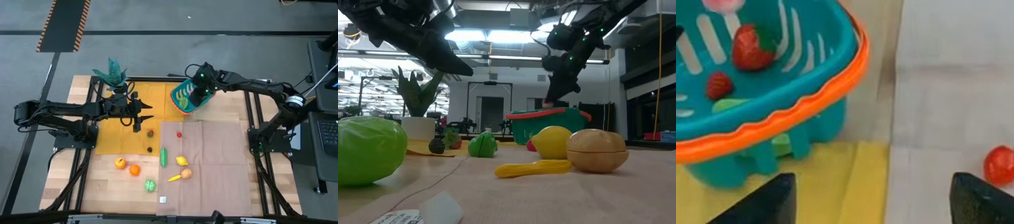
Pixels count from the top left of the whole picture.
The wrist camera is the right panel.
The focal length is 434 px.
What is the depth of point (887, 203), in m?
0.29
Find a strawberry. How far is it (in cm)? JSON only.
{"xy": [755, 48], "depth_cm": 40.3}
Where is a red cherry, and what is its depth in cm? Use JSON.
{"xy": [1003, 165], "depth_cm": 28.3}
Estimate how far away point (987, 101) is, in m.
0.35
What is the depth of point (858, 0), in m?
0.50
